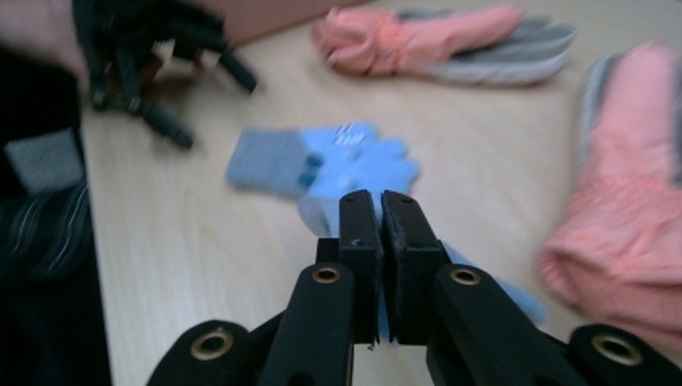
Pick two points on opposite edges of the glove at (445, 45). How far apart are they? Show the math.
True span ≈ 21.3 cm
Edges: (316, 45), (566, 45)
Apparent span = 566 − 316 = 250 px
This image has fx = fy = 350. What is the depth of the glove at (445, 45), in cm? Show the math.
Distance from the camera = focal length × true span / apparent span = 350 × 21.3 / 250 = 29.8 cm
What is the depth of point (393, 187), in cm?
23.8
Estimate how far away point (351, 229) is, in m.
0.08
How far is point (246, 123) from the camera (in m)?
0.31
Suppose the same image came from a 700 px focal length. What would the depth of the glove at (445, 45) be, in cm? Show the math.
Distance from the camera = focal length × true span / apparent span = 700 × 21.3 / 250 = 59.6 cm
